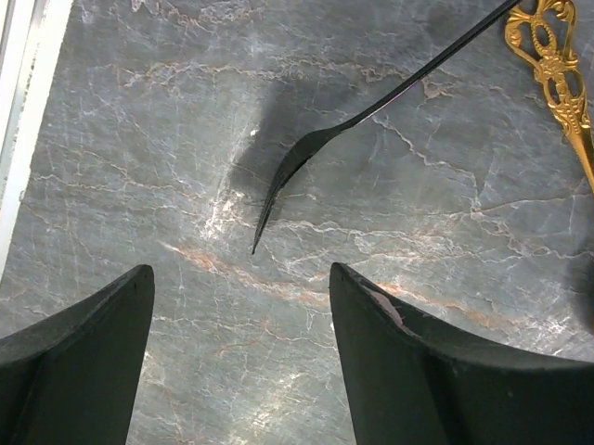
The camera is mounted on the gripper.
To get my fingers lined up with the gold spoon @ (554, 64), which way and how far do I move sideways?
right by 11.0 centimeters
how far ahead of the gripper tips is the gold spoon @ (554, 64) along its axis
~4.9 centimeters
